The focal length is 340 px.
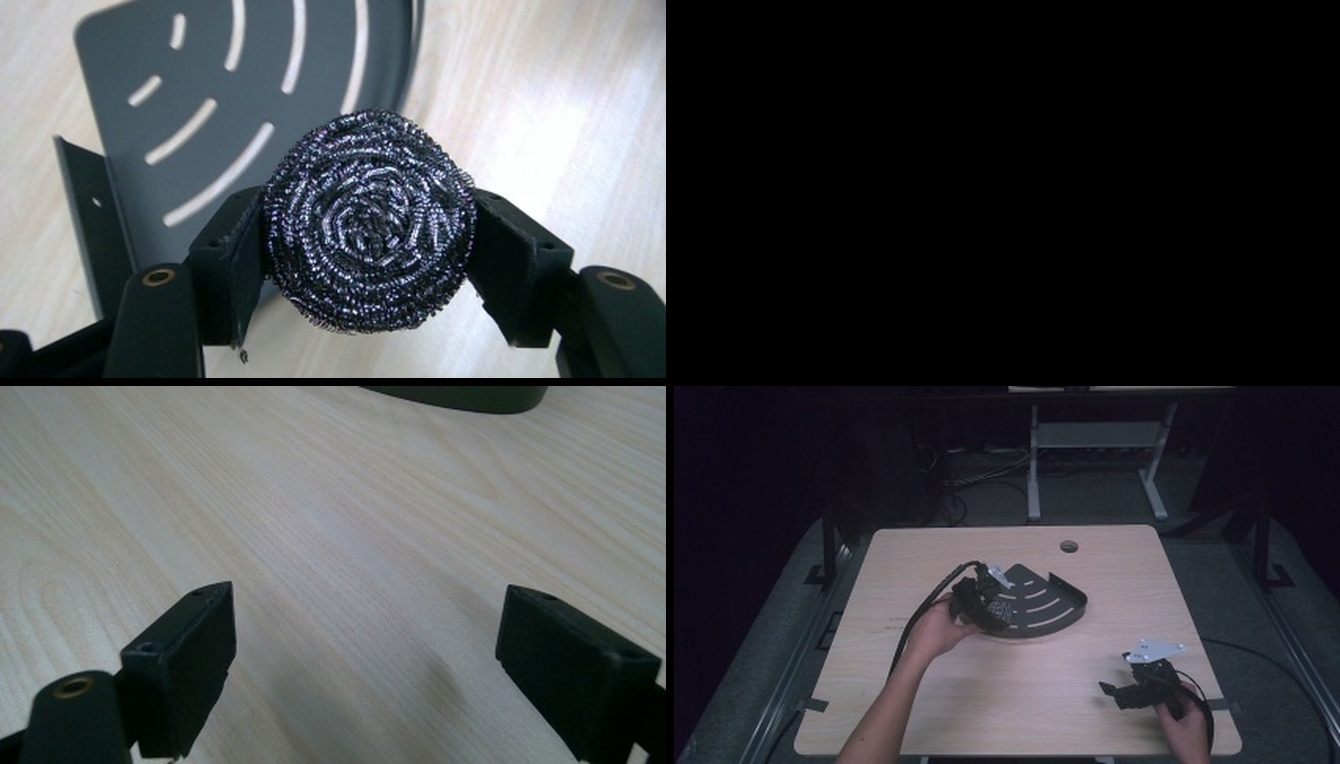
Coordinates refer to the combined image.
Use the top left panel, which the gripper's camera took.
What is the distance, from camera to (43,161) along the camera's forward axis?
21.4 centimetres

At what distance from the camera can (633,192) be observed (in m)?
0.196

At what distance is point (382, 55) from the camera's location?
0.705ft

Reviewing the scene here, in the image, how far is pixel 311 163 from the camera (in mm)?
72

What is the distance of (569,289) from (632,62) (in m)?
0.220

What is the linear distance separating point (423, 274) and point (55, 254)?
231mm

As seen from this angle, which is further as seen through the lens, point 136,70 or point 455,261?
point 136,70

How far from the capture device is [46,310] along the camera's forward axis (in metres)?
0.199

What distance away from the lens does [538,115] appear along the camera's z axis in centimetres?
20.5

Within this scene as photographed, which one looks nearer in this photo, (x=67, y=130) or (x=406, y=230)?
(x=406, y=230)

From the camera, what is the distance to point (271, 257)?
0.076 metres

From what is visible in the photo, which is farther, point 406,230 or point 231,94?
point 231,94

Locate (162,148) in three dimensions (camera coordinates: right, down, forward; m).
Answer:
(-0.106, -0.025, 0.211)

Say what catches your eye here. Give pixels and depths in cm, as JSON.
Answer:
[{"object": "round steel-wool scourer", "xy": [370, 219], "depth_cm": 6.9}, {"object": "tray", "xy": [227, 87], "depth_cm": 21.7}]

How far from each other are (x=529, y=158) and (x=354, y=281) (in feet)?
0.582

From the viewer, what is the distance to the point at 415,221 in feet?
0.225

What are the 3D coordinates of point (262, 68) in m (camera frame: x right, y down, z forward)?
(-0.046, -0.077, 0.218)
